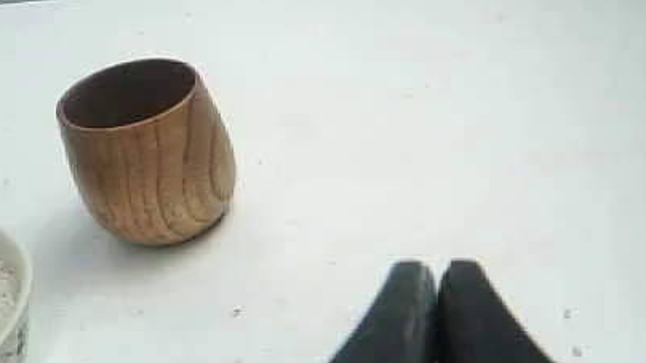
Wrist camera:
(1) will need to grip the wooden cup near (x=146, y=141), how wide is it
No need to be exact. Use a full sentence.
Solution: Measured across, the wooden cup near (x=146, y=141) comes to 7 centimeters.
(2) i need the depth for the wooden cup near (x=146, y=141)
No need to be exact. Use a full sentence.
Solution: Relative to the camera, the wooden cup near (x=146, y=141) sits at a depth of 36 centimeters.
